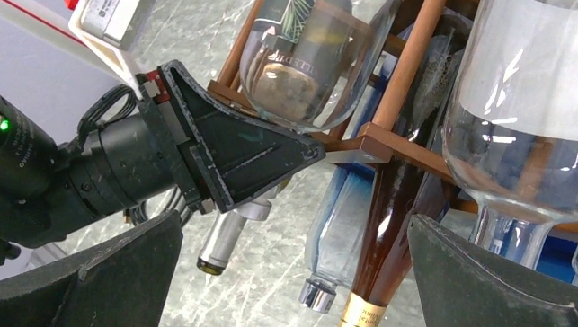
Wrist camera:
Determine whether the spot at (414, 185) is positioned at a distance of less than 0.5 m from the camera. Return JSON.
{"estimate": true}

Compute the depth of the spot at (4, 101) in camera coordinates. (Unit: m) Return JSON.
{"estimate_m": 0.205}

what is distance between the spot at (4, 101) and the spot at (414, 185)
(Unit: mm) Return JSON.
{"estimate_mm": 252}

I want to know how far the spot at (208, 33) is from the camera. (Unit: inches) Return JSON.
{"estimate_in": 30.7}

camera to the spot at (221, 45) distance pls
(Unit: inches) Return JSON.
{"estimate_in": 29.3}

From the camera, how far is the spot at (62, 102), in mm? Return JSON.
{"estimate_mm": 870}

